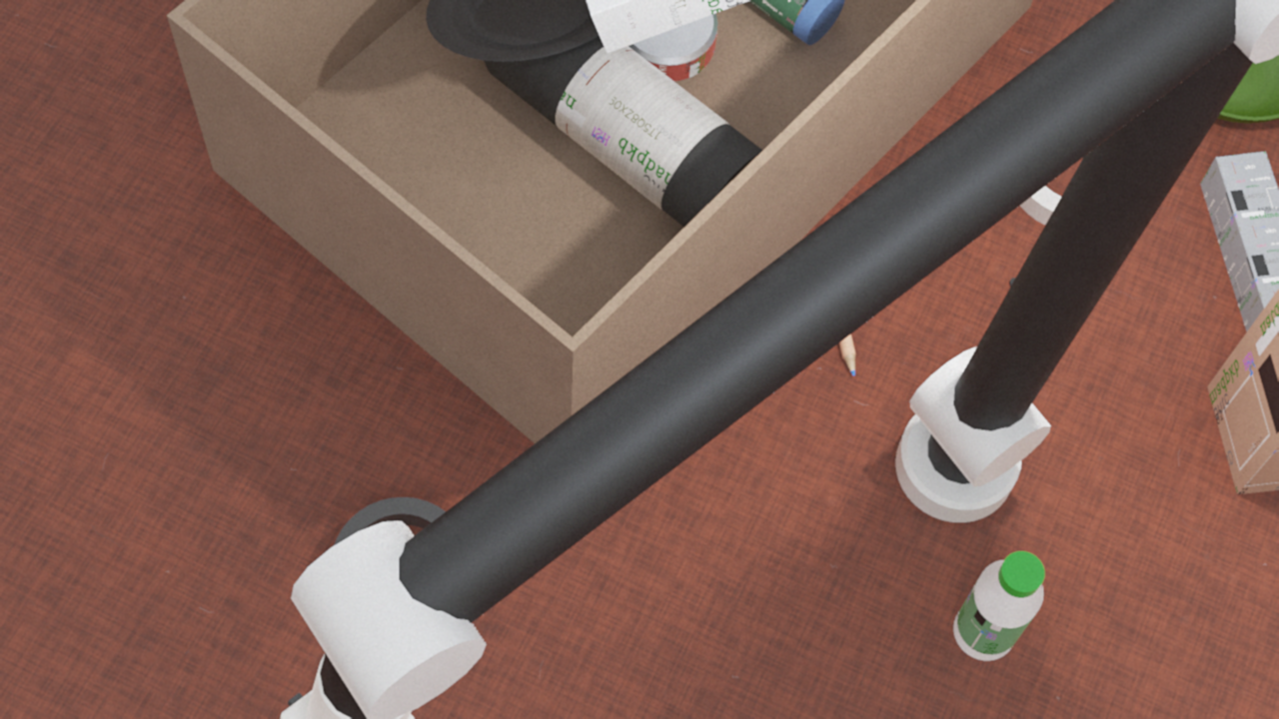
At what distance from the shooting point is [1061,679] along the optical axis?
58.23 inches

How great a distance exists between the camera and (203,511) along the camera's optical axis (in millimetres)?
1508

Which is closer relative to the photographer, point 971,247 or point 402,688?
point 402,688

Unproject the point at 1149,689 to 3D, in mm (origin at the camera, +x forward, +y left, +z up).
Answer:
(1478, -382, -247)

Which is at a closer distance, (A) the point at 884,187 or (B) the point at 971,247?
(A) the point at 884,187

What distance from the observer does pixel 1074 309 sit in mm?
1263

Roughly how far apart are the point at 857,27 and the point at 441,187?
393 millimetres

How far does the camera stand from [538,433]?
151.9 centimetres

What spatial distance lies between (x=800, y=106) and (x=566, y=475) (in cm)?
76.2

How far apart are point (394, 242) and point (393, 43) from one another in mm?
318

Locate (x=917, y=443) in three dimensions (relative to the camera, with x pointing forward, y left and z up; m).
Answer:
(1.518, -0.214, -0.065)

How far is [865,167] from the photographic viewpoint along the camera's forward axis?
5.397 feet

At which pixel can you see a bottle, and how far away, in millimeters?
[1000,606], 1391 millimeters

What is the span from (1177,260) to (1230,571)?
0.272 meters

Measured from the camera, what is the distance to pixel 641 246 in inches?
63.72

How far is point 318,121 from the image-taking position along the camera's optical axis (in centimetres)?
165.7

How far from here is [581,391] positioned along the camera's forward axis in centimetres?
141.2

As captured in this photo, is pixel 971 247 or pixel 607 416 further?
pixel 971 247
